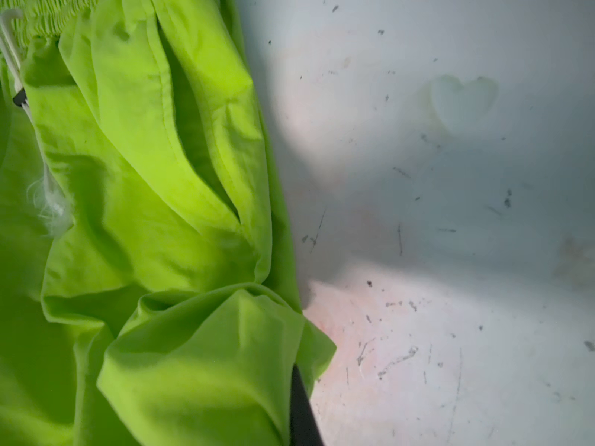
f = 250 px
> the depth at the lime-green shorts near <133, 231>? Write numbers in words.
seventeen centimetres
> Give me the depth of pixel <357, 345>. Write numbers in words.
fifteen centimetres
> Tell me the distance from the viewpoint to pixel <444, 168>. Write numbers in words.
fifteen centimetres
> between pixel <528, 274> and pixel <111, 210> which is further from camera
pixel <111, 210>
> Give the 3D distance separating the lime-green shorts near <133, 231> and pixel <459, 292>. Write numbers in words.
twenty-one centimetres
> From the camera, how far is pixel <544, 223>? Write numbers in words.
fourteen centimetres
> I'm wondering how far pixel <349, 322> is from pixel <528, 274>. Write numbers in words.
ten centimetres
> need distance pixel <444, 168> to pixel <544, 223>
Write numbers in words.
five centimetres
